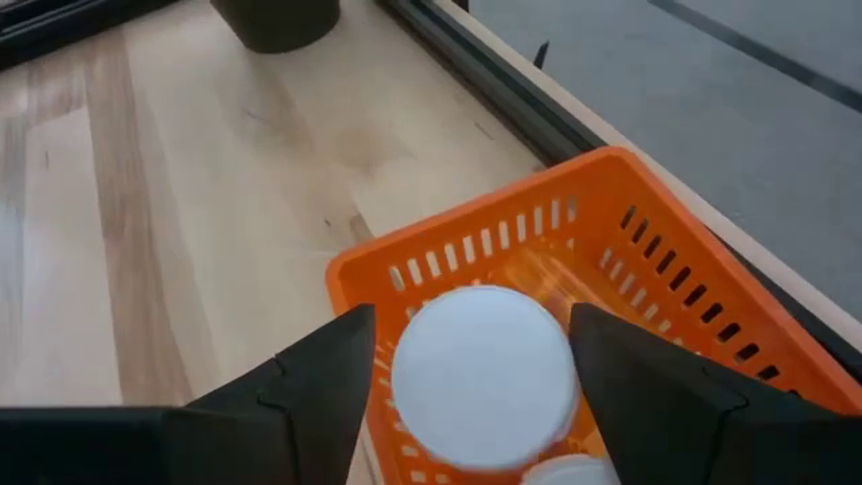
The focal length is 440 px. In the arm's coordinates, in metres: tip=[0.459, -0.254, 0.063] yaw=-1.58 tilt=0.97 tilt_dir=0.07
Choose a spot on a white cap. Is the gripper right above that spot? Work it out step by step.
White cap: pixel (482, 364)
Going straight down, the gripper lands at: (475, 320)
Error right in the image ~ 0.001 m
Error up in the image ~ -0.011 m
Image right, in the arm's axes = (cos(yaw), sin(yaw)) = (cos(-1.58), sin(-1.58)) = (-0.009, -1.000)
Image up, in the arm's axes = (-sin(yaw), cos(yaw)) = (1.000, -0.009)
Move = error right * image right + error up * image up = 0.001 * (-0.009, -1.000) + (-0.011) * (1.000, -0.009) = (-0.011, -0.001) m
Goal = tip + move = (0.459, -0.254) + (-0.011, -0.001) = (0.448, -0.255) m
Distance to move = sqrt((-0.011)**2 + (-0.001)**2) = 0.011 m
Lined up (within 0.02 m)? 0.011 < 0.02, so yes
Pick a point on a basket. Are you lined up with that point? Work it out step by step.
Basket: pixel (597, 204)
Going straight down, the gripper lands at: (475, 320)
Error right in the image ~ 0.046 m
Error up in the image ~ 0.056 m
Image right, in the arm's axes = (cos(yaw), sin(yaw)) = (cos(-1.58), sin(-1.58)) = (-0.009, -1.000)
Image up, in the arm's axes = (-sin(yaw), cos(yaw)) = (1.000, -0.009)
Move = error right * image right + error up * image up = 0.046 * (-0.009, -1.000) + 0.056 * (1.000, -0.009) = (0.056, -0.047) m
Goal = tip + move = (0.459, -0.254) + (0.056, -0.047) = (0.515, -0.301) m
Distance to move = sqrt(0.056**2 + (-0.047)**2) = 0.073 m
Lined up (within 0.02 m)? 0.073 >= 0.02, so no
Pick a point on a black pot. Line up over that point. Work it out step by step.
Black pot: pixel (276, 26)
Going straight down, the gripper lands at: (475, 320)
Error right in the image ~ -0.124 m
Error up in the image ~ 0.247 m
Image right, in the arm's axes = (cos(yaw), sin(yaw)) = (cos(-1.58), sin(-1.58)) = (-0.009, -1.000)
Image up, in the arm's axes = (-sin(yaw), cos(yaw)) = (1.000, -0.009)
Move = error right * image right + error up * image up = -0.124 * (-0.009, -1.000) + 0.247 * (1.000, -0.009) = (0.248, 0.122) m
Goal = tip + move = (0.459, -0.254) + (0.248, 0.122) = (0.707, -0.132) m
Distance to move = sqrt(0.248**2 + 0.122**2) = 0.276 m
Lined up already (within 0.02 m)? 0.276 >= 0.02, so no
